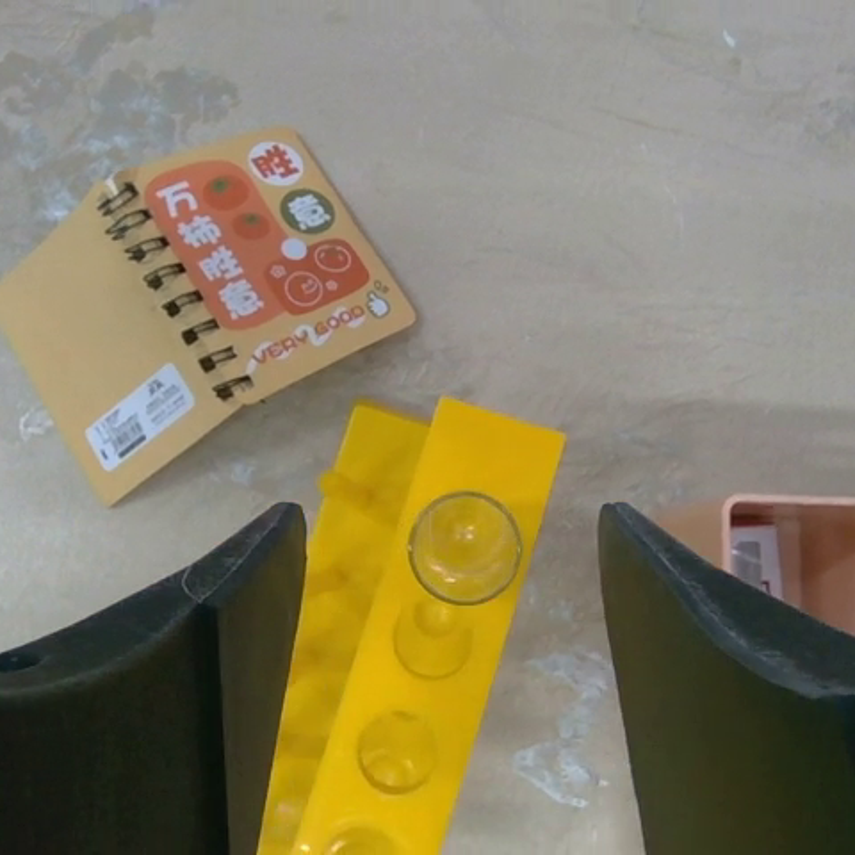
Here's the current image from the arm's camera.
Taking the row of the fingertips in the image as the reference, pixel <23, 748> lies below it.
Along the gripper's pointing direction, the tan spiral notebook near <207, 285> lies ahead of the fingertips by 14.4 cm.
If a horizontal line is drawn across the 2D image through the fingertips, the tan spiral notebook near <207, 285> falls above it.
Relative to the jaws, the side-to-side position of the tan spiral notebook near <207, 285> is 9.3 cm left.
